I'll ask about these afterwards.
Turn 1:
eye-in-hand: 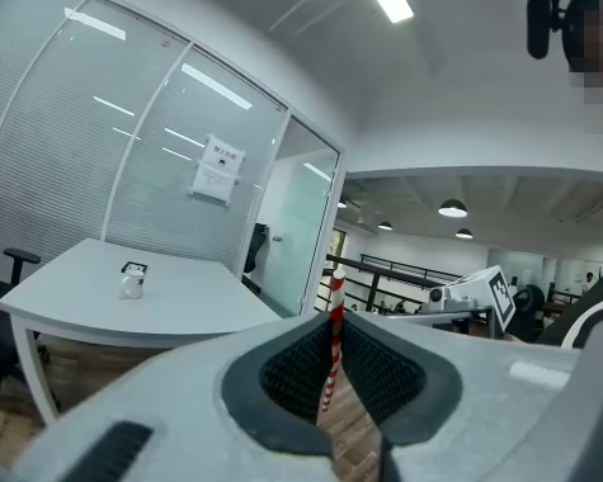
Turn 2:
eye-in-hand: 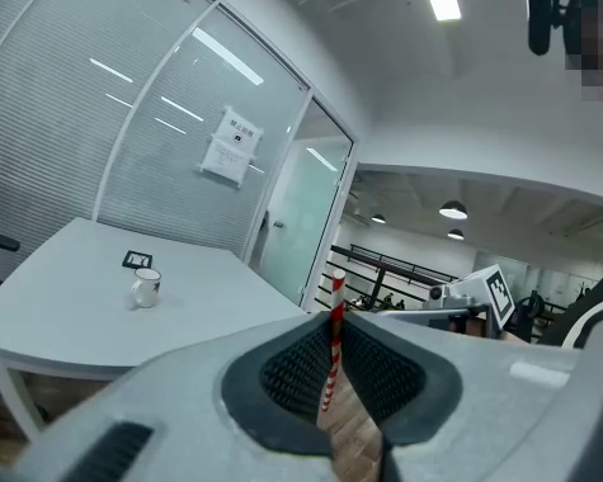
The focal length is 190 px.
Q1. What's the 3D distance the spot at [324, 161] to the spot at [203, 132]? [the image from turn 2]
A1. About 1.33 m

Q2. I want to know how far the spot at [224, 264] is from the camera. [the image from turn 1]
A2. About 1.70 m

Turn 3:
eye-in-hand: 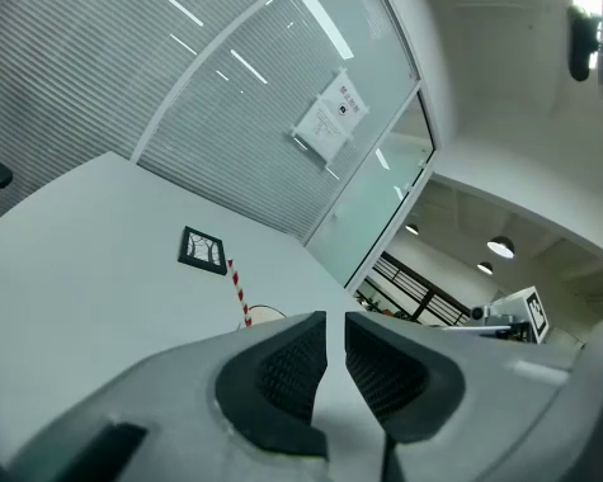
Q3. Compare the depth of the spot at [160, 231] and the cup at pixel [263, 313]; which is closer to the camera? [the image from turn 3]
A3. The cup at pixel [263, 313]

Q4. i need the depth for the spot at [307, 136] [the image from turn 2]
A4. About 1.79 m

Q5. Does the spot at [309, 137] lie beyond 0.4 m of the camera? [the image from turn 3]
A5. Yes

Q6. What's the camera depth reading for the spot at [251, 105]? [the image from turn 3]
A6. About 0.75 m

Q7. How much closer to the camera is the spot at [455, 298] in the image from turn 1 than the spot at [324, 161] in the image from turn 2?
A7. 1.87 m

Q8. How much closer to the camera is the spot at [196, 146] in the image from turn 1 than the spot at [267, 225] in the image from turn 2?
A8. 0.52 m

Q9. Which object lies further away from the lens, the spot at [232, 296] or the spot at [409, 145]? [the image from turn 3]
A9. The spot at [409, 145]

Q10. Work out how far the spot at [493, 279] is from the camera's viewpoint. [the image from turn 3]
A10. About 4.18 m

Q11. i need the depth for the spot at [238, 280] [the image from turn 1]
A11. About 1.26 m

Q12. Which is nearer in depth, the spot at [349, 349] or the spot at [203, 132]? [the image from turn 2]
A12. The spot at [349, 349]

